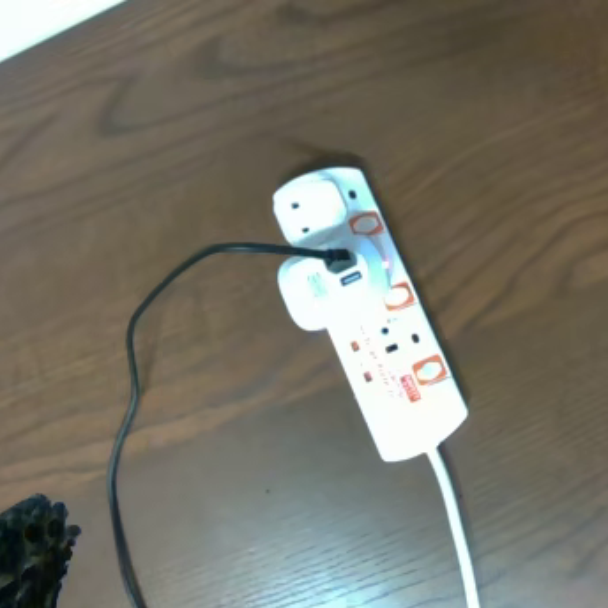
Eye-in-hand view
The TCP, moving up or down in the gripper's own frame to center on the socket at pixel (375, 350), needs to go 11 cm down.
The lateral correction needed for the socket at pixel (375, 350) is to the right.
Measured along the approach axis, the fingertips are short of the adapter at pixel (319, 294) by 27 cm.
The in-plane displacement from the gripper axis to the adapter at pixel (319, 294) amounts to 1 cm left and 7 cm down.
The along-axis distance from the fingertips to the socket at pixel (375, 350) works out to 27 cm.
